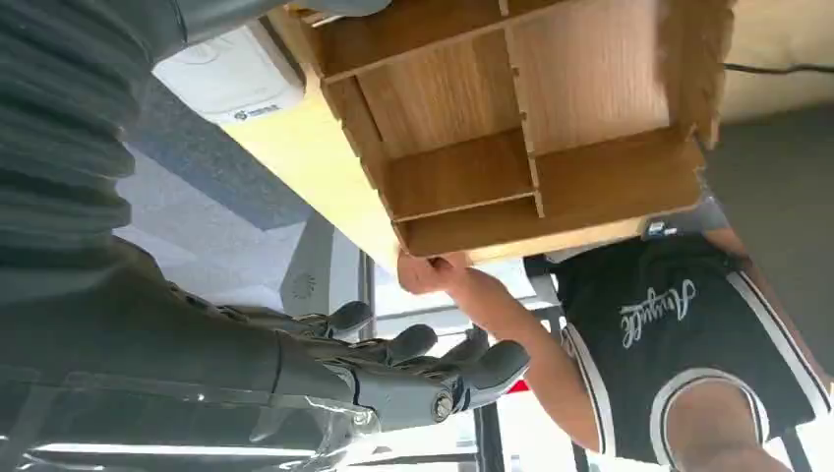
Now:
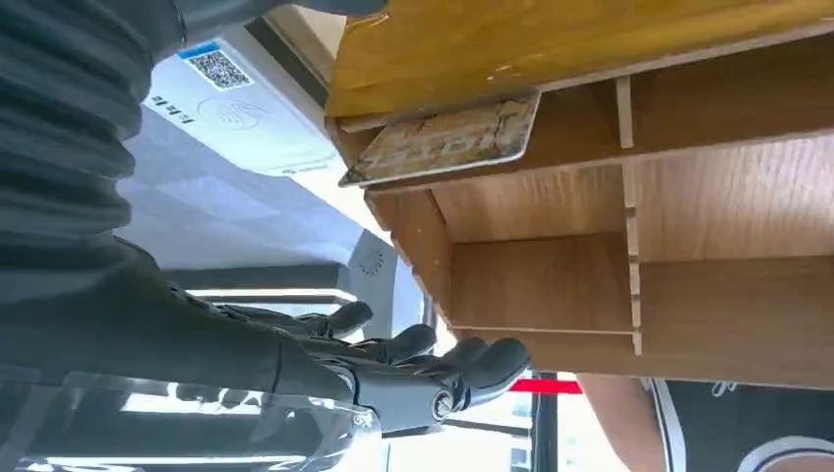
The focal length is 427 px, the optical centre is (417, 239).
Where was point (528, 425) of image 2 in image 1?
[474, 450]
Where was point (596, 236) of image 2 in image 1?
[501, 135]
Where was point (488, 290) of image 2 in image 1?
[422, 187]
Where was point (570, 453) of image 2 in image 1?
[518, 470]
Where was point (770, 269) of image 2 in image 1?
[623, 144]
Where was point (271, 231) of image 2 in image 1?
[191, 278]
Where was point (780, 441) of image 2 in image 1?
[676, 378]
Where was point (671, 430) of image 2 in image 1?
[595, 383]
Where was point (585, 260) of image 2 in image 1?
[494, 151]
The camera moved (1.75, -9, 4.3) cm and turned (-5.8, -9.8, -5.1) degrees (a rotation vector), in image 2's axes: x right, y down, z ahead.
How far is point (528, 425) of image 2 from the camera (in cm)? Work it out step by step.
In image 1: (474, 450)
Lens distortion: small
With the camera's turn undone = (474, 450) rotated by (5.8, 9.8, 5.1) degrees = (529, 412)
Disparity in y = 412 - 425 = -13 px
Pixels from centre = 412 - 239 = 173 px
Depth = (focal length * move down - pixels from centre * move ahead) / disparity = (427 * (-9) - 173 * 4.3) / (-13) = (-3843 - 743.9) / (-13) = -4586.9 / (-13) = 352.8 cm
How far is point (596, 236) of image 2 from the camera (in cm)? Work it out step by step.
In image 1: (501, 135)
Lens distortion: small
With the camera's turn undone = (501, 135) rotated by (5.8, 9.8, 5.1) degrees = (596, 93)
Disparity in y = 93 - 236 = -143 px
Pixels from centre = 93 - 239 = -146 px
Depth = (focal length * move down - pixels from centre * move ahead) / disparity = (427 * (-9) - (-146) * 4.3) / (-143) = (-3843 - (-627.8)) / (-143) = -3215.2 / (-143) = 22.5 cm
